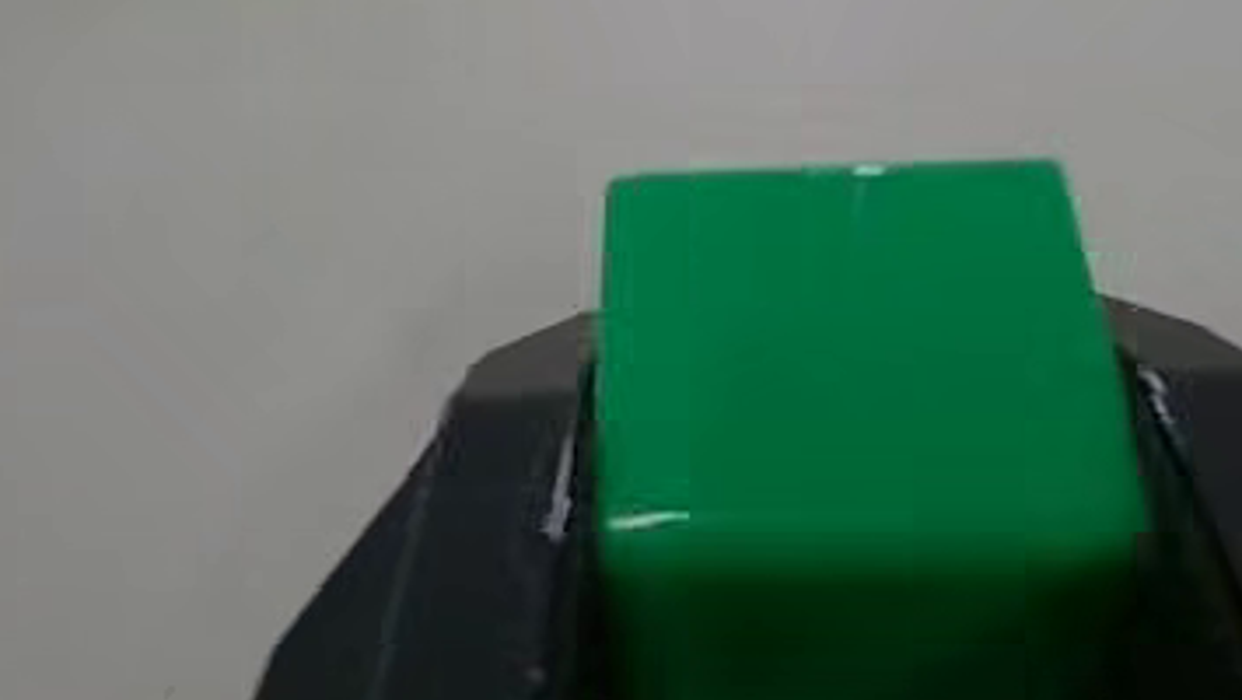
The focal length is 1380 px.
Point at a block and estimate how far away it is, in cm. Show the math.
Location: (872, 516)
Edges: (596, 469), (1135, 469)
Size in pixels = 1135 − 596 = 539 px
Physical size ≈ 2.7 cm
Depth = focal length × physical size ÷ size in pixels = 1380 × 2.7 ÷ 539 = 6.9 cm
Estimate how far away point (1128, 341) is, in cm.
7.8
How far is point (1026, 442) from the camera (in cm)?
7.0
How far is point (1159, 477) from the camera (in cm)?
6.9
